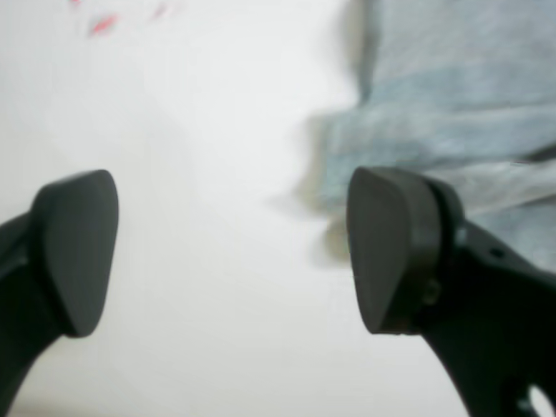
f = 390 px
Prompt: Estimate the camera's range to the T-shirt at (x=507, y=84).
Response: 221 mm.

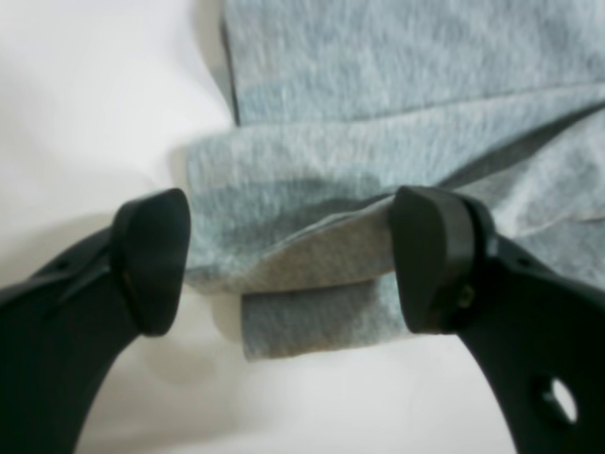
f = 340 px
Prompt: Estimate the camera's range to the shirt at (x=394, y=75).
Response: 142 mm.

